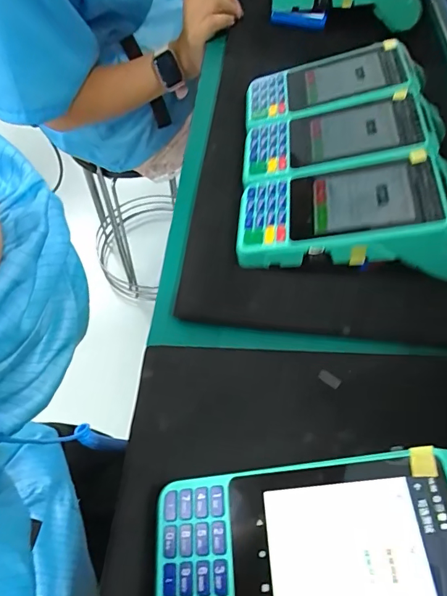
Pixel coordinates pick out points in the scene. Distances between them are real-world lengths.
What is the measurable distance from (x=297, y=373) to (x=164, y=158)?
24.02 inches

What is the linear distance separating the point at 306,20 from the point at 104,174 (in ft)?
1.645

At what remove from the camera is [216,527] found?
204 millimetres

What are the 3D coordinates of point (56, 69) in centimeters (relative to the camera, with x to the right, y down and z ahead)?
(-20.4, -27.9, 51.6)

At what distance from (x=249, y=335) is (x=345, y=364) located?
6.7 cm

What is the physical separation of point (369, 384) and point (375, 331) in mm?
43

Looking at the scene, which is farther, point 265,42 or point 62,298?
point 265,42

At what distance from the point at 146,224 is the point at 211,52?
0.913 meters

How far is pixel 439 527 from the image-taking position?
0.178 m

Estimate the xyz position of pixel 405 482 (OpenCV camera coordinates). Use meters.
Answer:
(0.082, 0.083, 0.190)

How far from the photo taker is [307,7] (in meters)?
0.484

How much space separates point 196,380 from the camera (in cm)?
27.6

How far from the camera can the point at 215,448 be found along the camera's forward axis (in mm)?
254

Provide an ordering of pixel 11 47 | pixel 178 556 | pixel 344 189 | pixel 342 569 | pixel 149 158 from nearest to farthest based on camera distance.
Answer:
pixel 342 569, pixel 178 556, pixel 344 189, pixel 11 47, pixel 149 158

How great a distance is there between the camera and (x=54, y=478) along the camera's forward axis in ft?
1.040

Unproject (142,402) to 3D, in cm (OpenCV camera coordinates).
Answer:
(-5.2, 6.6, 26.8)

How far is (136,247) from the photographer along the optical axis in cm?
142.1

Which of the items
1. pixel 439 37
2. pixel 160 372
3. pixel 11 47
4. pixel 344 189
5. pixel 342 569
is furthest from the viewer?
pixel 11 47

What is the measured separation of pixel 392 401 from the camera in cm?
26.7

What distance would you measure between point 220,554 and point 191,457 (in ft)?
0.197

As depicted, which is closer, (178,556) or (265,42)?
(178,556)

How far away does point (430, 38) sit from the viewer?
17.83 inches

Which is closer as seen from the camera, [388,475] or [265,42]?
[388,475]
